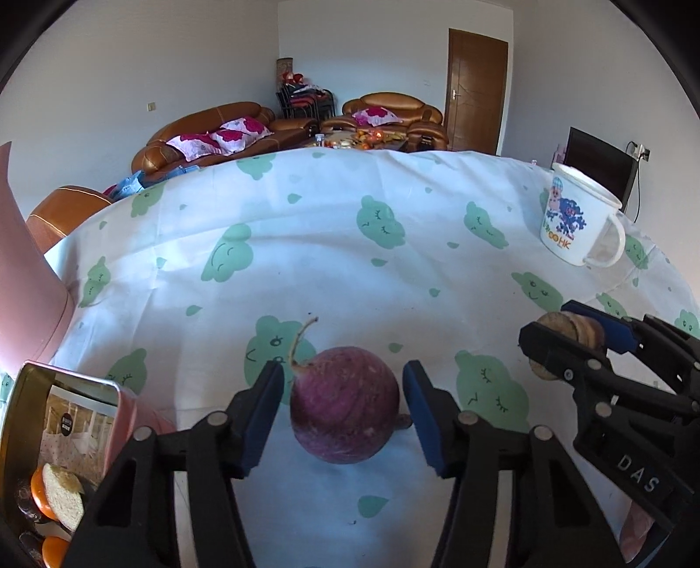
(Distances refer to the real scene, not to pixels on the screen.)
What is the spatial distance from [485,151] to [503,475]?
4.456 metres

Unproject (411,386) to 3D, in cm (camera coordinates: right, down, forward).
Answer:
(2.7, 3.5, 10.0)

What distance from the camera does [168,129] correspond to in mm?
1717

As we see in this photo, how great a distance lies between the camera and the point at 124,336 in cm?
16.1

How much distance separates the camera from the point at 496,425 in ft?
0.387

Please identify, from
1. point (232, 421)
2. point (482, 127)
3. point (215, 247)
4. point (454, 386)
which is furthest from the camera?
point (482, 127)

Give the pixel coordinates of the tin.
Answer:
(66, 420)

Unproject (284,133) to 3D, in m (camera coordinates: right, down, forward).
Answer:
(-0.641, -1.829, 2.500)

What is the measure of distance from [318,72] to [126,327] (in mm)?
4469

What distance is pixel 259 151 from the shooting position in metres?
2.080

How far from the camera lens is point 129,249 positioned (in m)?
0.213

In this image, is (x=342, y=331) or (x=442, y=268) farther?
(x=442, y=268)

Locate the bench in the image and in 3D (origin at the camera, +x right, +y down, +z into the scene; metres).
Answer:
(306, 245), at (-0.031, -0.046, 0.226)

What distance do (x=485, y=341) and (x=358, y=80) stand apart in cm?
431.3

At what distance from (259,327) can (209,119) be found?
117.19 inches

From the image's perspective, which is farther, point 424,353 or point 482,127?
point 482,127

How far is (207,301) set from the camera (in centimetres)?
19.0

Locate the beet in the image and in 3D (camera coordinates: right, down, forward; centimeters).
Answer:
(344, 404), at (0.1, 3.7, 8.8)

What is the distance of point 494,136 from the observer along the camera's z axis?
3.015 metres

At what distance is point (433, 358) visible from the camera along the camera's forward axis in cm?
15.2
